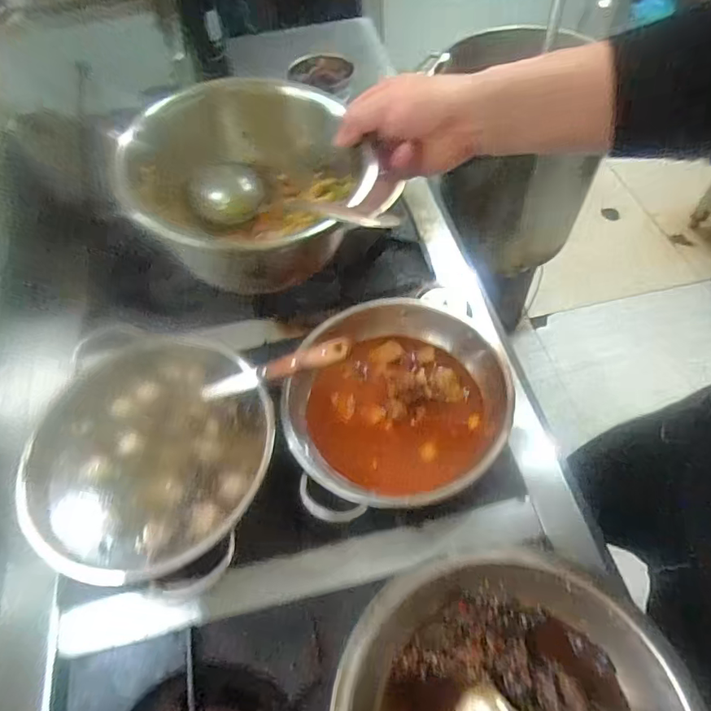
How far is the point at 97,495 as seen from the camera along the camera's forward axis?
58.2 centimetres

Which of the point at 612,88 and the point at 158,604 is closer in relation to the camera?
the point at 612,88

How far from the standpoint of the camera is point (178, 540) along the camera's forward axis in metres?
0.550

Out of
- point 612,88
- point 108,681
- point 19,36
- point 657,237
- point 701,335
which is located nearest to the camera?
point 612,88

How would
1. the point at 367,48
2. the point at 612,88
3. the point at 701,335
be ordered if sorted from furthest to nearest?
the point at 701,335 → the point at 367,48 → the point at 612,88

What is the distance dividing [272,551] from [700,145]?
57.4 cm

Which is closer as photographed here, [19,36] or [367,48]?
[19,36]

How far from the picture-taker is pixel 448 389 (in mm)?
648

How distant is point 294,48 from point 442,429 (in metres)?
1.066

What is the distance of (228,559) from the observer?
1.686 ft

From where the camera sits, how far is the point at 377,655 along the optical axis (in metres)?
0.483

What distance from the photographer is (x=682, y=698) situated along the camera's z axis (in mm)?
422

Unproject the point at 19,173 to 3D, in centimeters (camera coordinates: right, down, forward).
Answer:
(-53.1, -28.7, 80.9)

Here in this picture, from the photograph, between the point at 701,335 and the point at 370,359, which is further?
the point at 701,335

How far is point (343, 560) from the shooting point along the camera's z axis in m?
0.578

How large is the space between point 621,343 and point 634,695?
4.359 feet

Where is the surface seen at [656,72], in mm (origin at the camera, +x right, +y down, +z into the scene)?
(224, -211, 382)

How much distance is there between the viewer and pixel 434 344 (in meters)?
0.697

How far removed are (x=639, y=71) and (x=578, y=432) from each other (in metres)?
1.174

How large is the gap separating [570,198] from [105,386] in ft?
3.157

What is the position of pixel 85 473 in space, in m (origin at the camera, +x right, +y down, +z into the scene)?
(-0.316, 0.138, 0.599)

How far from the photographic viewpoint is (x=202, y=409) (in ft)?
2.096

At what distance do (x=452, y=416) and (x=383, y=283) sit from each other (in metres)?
0.270
